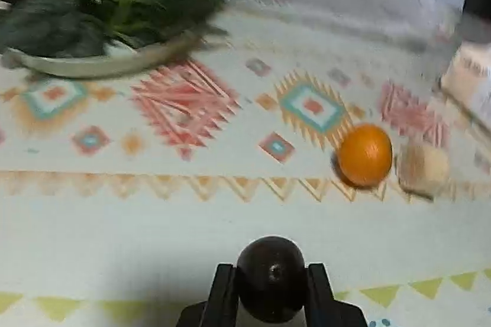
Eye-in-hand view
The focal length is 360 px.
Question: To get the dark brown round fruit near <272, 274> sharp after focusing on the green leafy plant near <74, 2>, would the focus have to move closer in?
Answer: yes

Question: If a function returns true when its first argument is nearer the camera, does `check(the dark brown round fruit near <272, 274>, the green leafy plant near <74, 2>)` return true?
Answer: yes

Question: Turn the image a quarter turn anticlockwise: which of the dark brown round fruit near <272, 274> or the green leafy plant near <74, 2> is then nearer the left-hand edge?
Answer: the green leafy plant

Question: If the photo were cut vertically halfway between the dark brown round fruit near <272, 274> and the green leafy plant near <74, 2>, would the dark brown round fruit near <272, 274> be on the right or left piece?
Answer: right

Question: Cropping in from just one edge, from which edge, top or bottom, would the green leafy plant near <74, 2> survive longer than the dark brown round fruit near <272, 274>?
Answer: bottom

